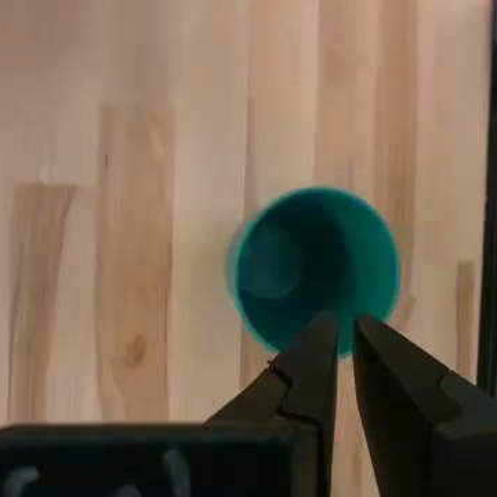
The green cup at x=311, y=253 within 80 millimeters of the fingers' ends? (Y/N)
N.
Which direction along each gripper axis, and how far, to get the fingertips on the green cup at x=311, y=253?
7 millimeters left, 43 millimeters down, 174 millimeters forward.
